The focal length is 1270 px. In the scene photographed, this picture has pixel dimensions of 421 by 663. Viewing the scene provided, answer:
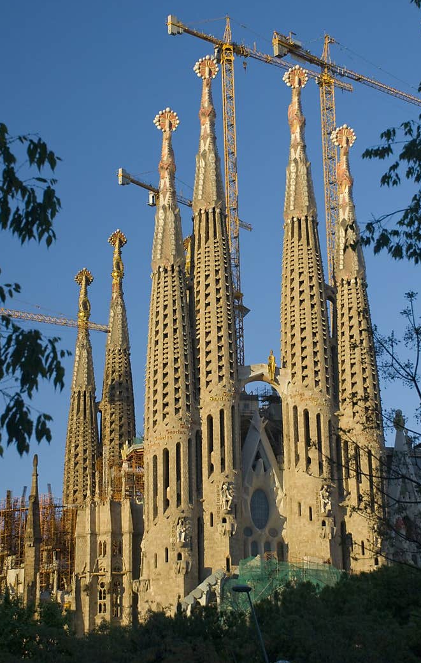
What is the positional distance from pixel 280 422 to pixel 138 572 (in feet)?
39.8

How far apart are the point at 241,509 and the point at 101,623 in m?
9.34

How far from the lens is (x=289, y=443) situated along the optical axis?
6918cm

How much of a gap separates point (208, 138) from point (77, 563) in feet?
83.7

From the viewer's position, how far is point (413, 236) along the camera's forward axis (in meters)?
20.9

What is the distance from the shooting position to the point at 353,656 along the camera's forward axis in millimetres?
36935

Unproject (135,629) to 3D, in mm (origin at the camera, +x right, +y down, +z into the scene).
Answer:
(-2639, 10450, 44666)

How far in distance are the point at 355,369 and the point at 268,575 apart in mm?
16226

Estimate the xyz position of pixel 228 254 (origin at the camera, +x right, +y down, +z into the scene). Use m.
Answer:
(1.00, -4.29, 70.97)

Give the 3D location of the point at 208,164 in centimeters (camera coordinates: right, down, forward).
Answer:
(-11, -932, 7096)

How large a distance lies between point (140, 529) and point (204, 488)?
10.00 meters

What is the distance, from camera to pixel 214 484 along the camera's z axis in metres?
65.5

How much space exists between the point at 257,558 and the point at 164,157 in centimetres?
2409

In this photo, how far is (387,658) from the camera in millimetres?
37039

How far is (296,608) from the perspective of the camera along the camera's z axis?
4477cm

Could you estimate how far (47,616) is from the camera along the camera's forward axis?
49.4m

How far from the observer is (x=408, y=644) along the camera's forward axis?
3867 centimetres

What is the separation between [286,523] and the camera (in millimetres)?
68167
